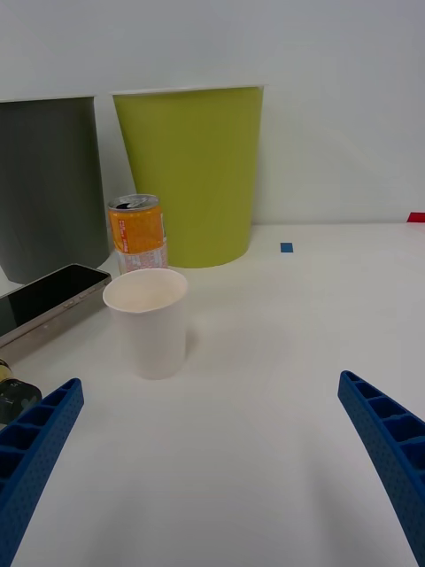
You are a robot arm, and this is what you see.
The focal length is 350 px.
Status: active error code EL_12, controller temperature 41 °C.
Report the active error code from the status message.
EL_12

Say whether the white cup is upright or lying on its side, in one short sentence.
The white cup is standing upright.

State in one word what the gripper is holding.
Nothing

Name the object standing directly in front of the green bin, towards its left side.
an orange-and-white drink can

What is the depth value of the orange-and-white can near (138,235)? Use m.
approx. 0.335 metres

